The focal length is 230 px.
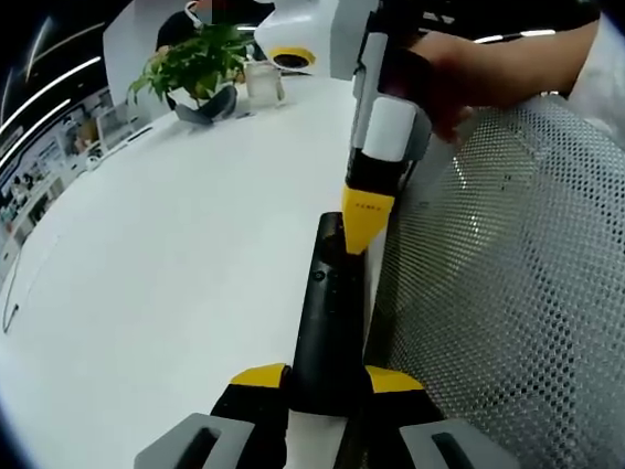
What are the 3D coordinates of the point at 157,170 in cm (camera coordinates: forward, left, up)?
(36.0, 29.5, 12.5)

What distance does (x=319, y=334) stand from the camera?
4.37 inches

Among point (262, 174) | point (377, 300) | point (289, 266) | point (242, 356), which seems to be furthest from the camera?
point (262, 174)

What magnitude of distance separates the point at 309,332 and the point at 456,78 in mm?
166

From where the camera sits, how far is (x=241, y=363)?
12.6 centimetres

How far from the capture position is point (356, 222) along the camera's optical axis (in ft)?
0.436

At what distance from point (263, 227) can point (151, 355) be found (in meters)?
0.150

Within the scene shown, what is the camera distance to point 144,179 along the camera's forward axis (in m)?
0.344

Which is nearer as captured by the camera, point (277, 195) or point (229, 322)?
point (229, 322)

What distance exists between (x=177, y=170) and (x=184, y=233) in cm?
18.9

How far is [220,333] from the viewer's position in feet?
0.464

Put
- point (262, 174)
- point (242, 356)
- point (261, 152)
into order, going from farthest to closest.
point (261, 152) → point (262, 174) → point (242, 356)

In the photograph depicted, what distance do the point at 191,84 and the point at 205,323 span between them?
2.099 ft

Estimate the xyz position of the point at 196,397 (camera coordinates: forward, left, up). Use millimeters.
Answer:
(107, 77, -101)

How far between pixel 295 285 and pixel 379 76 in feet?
0.466

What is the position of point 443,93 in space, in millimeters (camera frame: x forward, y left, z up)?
(103, -74, 85)

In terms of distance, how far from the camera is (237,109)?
58.5 centimetres

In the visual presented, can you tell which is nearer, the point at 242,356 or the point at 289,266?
the point at 242,356

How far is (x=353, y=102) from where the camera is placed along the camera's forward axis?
0.569 m

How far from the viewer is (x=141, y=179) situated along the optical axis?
0.347 m

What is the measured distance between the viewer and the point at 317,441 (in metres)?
0.089

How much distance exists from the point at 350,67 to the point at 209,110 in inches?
22.11

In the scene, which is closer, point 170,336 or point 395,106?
point 395,106
